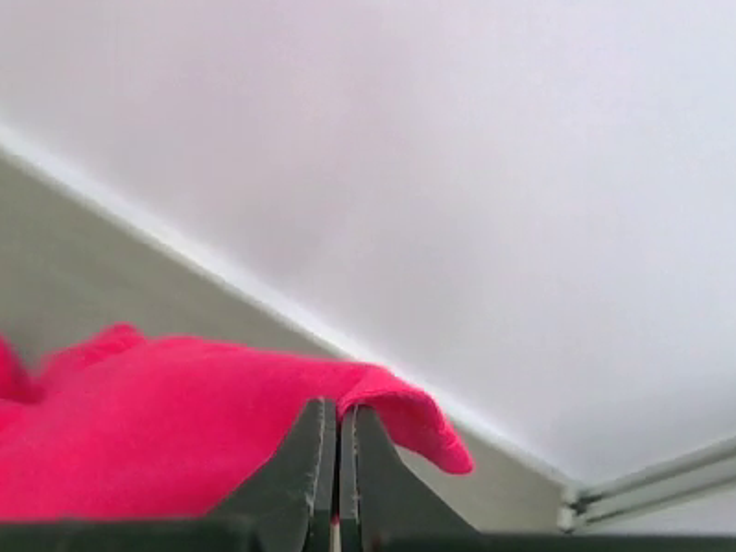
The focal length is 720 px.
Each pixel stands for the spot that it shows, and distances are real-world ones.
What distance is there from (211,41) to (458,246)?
0.753 feet

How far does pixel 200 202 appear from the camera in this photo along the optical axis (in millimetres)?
605

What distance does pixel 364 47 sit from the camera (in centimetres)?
46.4

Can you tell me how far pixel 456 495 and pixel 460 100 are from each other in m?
0.362

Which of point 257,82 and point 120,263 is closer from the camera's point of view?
point 257,82

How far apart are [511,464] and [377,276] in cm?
24.5

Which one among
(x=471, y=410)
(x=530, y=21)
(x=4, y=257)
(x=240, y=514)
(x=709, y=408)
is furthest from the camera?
(x=471, y=410)

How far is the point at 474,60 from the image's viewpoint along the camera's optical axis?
449mm

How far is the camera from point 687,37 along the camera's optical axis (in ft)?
1.328

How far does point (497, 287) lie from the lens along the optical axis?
1.894ft

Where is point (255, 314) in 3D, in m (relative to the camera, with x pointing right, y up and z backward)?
(-0.101, -0.035, -0.644)

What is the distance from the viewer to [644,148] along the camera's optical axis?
45.8 centimetres

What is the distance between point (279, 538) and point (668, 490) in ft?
2.222

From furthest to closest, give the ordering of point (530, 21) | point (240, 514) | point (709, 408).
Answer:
1. point (709, 408)
2. point (530, 21)
3. point (240, 514)

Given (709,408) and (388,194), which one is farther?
(709,408)

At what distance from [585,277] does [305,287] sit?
0.240 m

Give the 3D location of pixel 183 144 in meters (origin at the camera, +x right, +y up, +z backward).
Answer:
(-0.143, 0.101, -0.565)

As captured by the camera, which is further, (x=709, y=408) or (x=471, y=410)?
(x=471, y=410)

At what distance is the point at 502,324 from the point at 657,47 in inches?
10.23

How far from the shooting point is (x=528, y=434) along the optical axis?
0.707 m

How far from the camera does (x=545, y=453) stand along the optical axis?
0.715m

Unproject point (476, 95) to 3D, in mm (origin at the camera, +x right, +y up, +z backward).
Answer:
(68, 113, -466)

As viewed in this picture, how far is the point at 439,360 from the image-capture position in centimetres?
66.3
